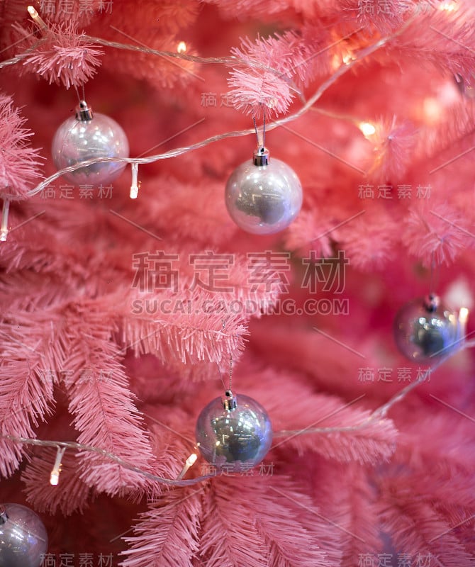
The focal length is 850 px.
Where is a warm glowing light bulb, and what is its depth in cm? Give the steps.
Position in the image: (135, 181)
Endpoints: (134, 198), (135, 162)
Size in pixels = √((135 - 134)² + (198 - 162)²) = 36 px
Actual size ≈ 2.8 cm
Distance = focal length × actual size / size in pixels = 850 × 2.8 / 36 = 66.1 cm
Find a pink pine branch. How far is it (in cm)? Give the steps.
Position in the image: (103, 413)
Endpoints: (84, 325), (122, 490)
Size in pixels = √((122 - 84)² + (490 - 325)²) = 169 px
Actual size ≈ 12.9 cm
Distance = focal length × actual size / size in pixels = 850 × 12.9 / 169 = 64.9 cm
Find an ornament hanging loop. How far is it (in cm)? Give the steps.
Position in the image: (261, 147)
Endpoints: (261, 165), (264, 113)
Size in pixels = √((264 - 261)² + (165 - 113)²) = 52 px
Actual size ≈ 4.2 cm
Distance = focal length × actual size / size in pixels = 850 × 4.2 / 52 = 68.7 cm
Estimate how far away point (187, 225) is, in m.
0.78
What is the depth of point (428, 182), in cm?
76.8
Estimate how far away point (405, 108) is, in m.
0.78
